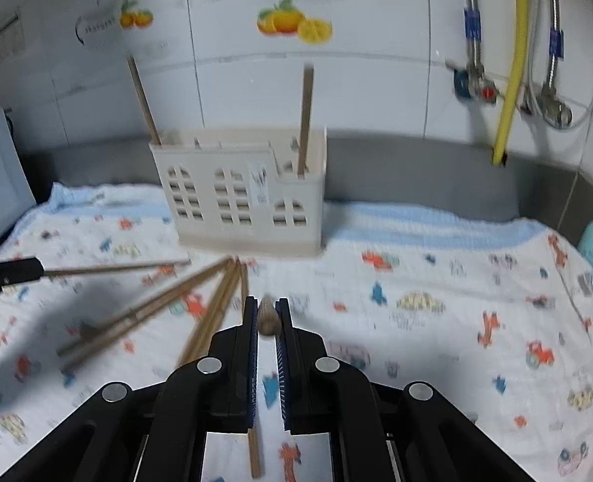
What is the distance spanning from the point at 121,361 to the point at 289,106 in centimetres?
38.3

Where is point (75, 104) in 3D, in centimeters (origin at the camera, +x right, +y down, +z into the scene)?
(-41.4, -26.1, 42.5)

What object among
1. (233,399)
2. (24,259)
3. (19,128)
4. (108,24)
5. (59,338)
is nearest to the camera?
(233,399)

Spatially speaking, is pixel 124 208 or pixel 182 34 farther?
pixel 124 208

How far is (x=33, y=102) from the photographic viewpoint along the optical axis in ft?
1.378

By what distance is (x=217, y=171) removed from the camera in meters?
0.304

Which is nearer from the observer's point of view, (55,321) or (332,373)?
(332,373)

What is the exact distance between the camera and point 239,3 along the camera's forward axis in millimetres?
314

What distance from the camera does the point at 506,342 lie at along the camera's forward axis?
0.824 feet

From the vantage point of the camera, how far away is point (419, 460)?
4.6 cm

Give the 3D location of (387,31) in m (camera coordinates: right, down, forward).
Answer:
(0.127, -0.268, 0.316)

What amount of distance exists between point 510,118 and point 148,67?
552 mm

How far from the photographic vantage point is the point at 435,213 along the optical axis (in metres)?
0.429

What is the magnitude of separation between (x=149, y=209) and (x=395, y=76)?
1.402 feet

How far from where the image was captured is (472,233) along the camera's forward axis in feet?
1.309

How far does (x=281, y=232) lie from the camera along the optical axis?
34.8cm

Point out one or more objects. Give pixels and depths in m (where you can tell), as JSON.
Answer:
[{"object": "cloth", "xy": [437, 315], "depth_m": 0.289}, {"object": "holder", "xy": [243, 206], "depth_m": 0.329}, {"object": "loose chopsticks", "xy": [168, 295], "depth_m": 0.317}, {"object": "chopstick", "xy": [267, 320]}]

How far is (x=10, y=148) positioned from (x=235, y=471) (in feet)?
2.235
